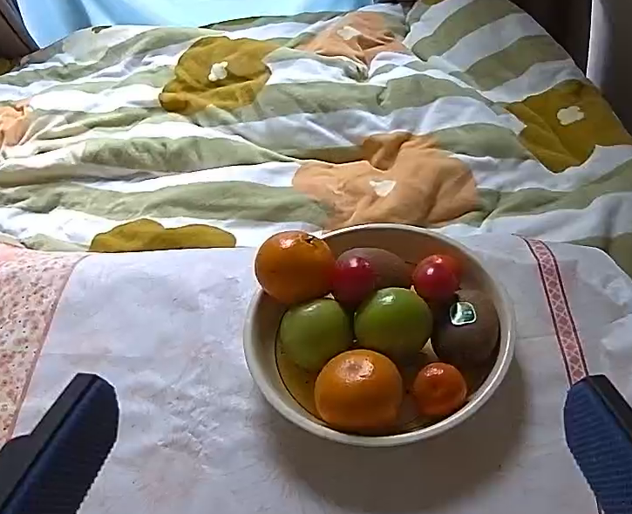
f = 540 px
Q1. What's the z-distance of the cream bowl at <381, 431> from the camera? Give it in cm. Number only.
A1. 33.8

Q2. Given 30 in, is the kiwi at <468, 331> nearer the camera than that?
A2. yes

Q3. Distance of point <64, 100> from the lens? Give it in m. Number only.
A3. 1.092

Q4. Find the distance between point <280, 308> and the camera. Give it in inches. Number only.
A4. 16.8

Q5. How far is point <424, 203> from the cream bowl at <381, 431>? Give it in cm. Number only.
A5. 48.1

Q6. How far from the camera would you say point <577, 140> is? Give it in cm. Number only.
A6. 79.3

